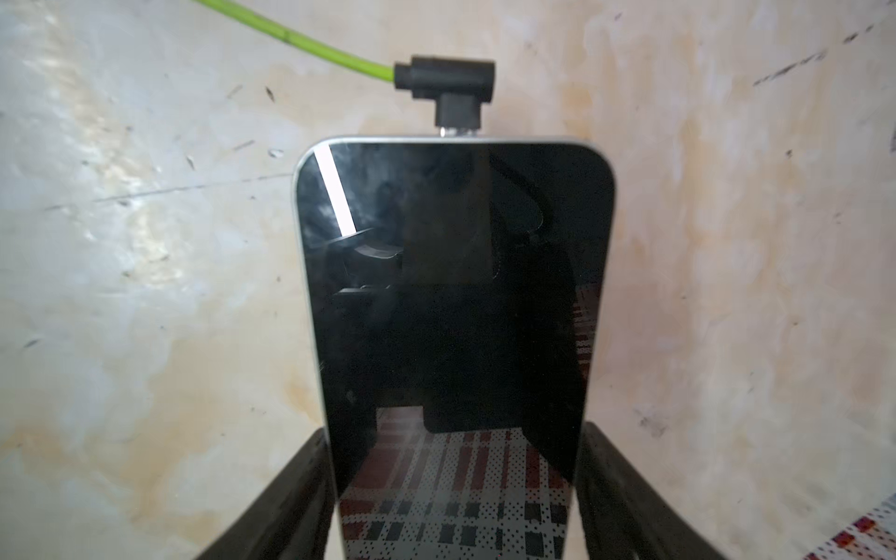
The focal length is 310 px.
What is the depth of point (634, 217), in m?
0.134
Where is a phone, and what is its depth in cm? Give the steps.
Pixel: (455, 234)
Opposite edges: (316, 348), (591, 348)
Size in the image = 591 - 316 = 275 px
True size: about 6.9 cm
Depth = focal length * true size / size in the image = 310 * 6.9 / 275 = 7.8 cm
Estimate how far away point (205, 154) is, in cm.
8.9
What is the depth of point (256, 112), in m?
0.090
